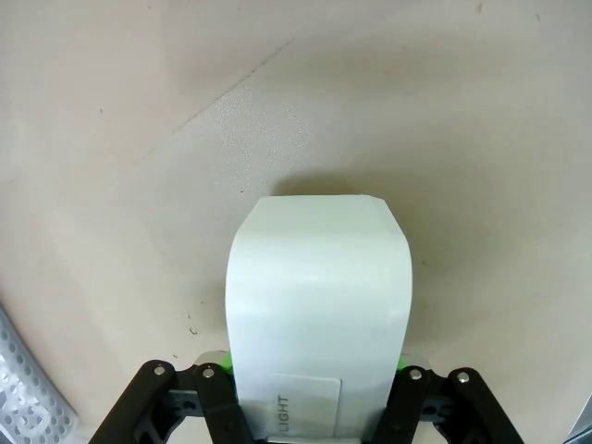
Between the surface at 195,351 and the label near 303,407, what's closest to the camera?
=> Going with the label near 303,407.
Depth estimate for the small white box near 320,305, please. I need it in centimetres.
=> Approximately 7.8 centimetres.
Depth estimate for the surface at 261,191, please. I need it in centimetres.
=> It's about 14.2 centimetres away.
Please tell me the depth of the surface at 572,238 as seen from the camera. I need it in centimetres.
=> Roughly 14.2 centimetres.
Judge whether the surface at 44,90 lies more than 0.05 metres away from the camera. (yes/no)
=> yes
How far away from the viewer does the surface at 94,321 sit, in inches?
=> Roughly 7.0 inches from the viewpoint.
